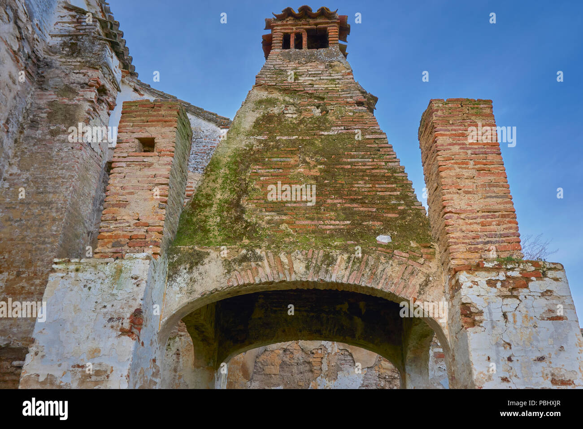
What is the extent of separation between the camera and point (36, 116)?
6.96 meters

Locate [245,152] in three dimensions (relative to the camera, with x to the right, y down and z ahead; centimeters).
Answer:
(-56, -76, 565)

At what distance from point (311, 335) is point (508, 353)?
373 centimetres

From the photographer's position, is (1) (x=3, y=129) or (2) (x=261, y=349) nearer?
(1) (x=3, y=129)

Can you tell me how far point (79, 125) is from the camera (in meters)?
7.05

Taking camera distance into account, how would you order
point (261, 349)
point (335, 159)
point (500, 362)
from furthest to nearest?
point (261, 349), point (335, 159), point (500, 362)

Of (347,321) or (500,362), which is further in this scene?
(347,321)

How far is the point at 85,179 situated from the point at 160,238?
303 centimetres

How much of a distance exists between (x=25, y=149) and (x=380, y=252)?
5.38m

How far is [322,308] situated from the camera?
7.24m

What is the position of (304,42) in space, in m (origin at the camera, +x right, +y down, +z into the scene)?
(0.22, -2.92, 7.79)

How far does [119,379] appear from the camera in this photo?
3.77 m

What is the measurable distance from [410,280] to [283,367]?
817cm

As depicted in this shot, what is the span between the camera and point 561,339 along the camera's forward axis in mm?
3830

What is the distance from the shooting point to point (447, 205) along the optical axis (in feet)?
14.8

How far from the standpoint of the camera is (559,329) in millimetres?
3867

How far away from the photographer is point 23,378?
379 cm

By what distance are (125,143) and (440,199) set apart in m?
3.45

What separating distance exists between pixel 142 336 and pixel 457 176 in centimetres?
341

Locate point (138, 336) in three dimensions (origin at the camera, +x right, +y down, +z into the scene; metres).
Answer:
(-1.33, 1.06, 3.97)

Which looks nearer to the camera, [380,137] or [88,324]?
[88,324]

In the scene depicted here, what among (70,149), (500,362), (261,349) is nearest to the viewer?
(500,362)

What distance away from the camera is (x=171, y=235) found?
4.82 m
